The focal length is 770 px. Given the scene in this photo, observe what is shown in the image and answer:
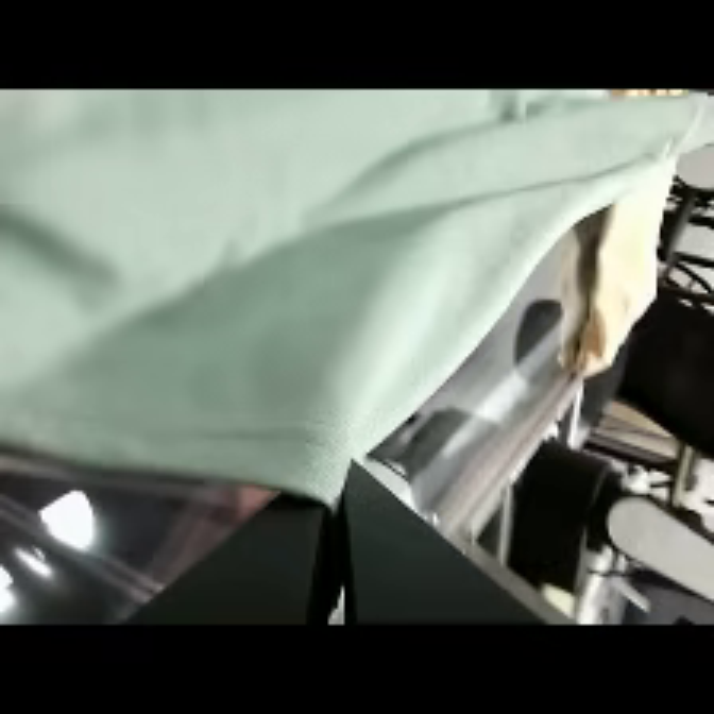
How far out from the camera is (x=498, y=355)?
67.7cm

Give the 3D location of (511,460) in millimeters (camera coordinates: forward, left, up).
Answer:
(741, -173, -89)

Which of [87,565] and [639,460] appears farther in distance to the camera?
[639,460]

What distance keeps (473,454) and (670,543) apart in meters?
0.202

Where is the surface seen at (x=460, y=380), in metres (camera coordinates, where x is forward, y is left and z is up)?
(0.609, -0.101, -0.010)

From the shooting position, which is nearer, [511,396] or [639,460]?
[511,396]

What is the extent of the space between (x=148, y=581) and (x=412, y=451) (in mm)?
269

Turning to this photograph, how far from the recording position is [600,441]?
129.95 inches

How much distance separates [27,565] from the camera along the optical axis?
278 millimetres

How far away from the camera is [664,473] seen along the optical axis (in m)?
3.115

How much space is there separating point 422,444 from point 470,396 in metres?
0.087

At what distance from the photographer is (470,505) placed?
68.5cm

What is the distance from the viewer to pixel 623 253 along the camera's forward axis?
827 mm

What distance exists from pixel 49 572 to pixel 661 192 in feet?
2.485

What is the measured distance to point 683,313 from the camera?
1.823 meters

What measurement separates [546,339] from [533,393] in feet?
0.201

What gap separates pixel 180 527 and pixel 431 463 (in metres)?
0.285

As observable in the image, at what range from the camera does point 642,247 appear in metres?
0.839

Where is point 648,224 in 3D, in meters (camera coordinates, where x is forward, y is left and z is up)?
(0.827, -0.341, 0.156)

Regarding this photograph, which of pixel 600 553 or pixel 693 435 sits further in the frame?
pixel 693 435

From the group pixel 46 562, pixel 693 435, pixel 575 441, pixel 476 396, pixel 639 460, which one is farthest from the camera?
pixel 639 460

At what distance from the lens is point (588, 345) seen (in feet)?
2.997

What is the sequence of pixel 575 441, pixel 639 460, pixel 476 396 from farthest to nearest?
pixel 639 460 > pixel 575 441 > pixel 476 396
